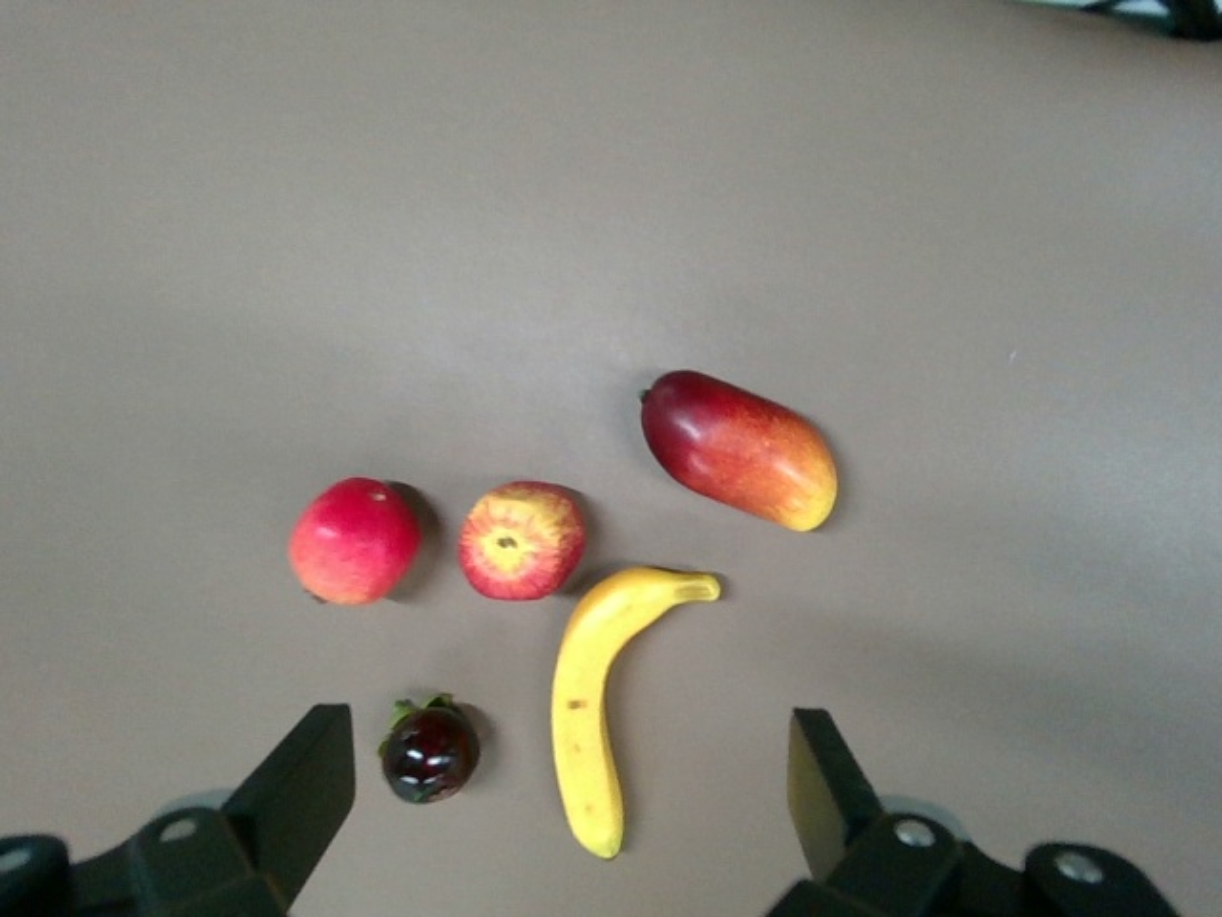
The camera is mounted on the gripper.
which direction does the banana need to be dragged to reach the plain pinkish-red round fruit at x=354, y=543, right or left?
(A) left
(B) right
A
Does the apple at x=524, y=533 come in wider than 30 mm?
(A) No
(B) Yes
B
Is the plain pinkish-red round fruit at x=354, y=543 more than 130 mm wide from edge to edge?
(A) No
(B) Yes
A
